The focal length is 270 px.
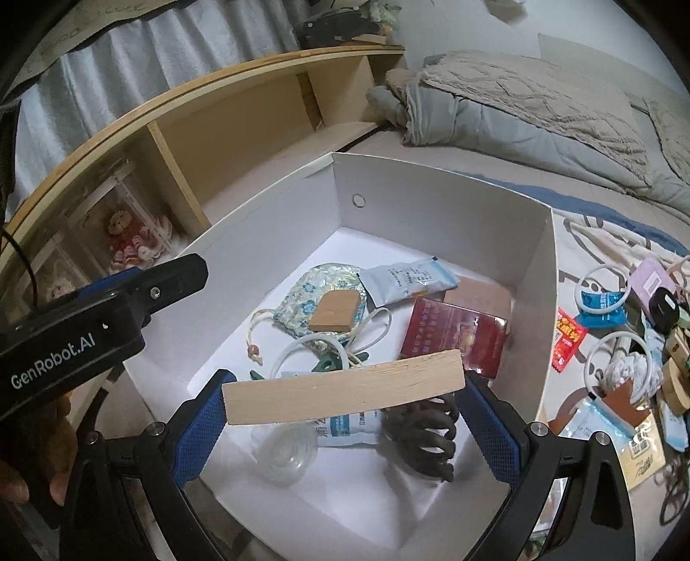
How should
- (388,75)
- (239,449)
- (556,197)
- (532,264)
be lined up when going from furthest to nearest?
(388,75) > (556,197) > (532,264) > (239,449)

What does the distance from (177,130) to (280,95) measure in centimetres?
37.2

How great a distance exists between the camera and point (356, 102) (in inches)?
28.60

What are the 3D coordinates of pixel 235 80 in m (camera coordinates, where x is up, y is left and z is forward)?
(0.395, 0.204, 0.333)

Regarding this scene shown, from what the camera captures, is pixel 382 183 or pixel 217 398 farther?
pixel 382 183

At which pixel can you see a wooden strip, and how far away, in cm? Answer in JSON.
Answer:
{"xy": [343, 386], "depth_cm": 9.4}

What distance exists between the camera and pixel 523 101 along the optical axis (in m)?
0.410

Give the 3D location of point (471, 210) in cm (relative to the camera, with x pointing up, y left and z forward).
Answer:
(8.9, -12.7, 24.2)

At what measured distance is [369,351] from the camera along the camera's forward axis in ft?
0.794

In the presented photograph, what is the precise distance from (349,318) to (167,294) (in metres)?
0.170

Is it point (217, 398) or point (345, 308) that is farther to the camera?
point (345, 308)

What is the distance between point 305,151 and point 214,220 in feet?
1.141

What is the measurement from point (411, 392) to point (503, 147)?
65.2 cm

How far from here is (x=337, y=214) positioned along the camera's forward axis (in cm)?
35.6

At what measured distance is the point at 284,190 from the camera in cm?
26.1

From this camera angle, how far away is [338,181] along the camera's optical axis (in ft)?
1.047

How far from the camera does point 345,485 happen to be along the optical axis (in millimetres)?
169

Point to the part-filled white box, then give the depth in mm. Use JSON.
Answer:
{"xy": [436, 207], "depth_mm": 267}

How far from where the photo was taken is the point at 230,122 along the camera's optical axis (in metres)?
0.575
